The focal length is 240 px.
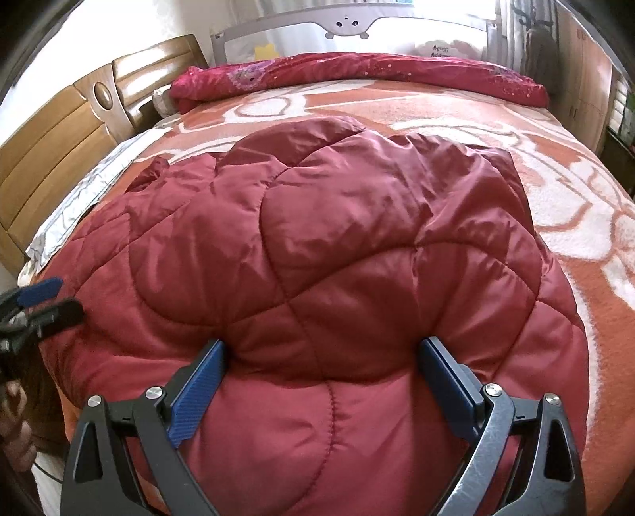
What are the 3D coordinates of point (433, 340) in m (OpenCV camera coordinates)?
(0.051, 0.031, 0.100)

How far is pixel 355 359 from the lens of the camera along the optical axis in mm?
105

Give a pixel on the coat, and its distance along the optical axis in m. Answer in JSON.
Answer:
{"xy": [317, 238], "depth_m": 0.107}

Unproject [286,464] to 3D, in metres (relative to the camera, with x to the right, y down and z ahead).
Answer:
(-0.014, 0.075, 0.073)

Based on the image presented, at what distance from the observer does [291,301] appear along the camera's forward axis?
108 millimetres

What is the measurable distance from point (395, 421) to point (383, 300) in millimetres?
54

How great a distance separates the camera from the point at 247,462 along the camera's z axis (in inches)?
2.85

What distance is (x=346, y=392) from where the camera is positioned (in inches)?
3.93

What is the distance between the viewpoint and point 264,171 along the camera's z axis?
155mm

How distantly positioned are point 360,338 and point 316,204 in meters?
0.067

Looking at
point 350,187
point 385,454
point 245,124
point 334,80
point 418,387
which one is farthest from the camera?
point 334,80

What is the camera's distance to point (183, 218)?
0.132m

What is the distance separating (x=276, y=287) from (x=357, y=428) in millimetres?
72

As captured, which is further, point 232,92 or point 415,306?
point 232,92

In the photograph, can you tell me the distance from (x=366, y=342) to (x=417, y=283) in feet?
0.117

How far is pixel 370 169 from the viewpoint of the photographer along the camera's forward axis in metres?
0.130

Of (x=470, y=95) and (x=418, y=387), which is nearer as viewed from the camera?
(x=418, y=387)

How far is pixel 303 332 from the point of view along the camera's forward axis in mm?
106
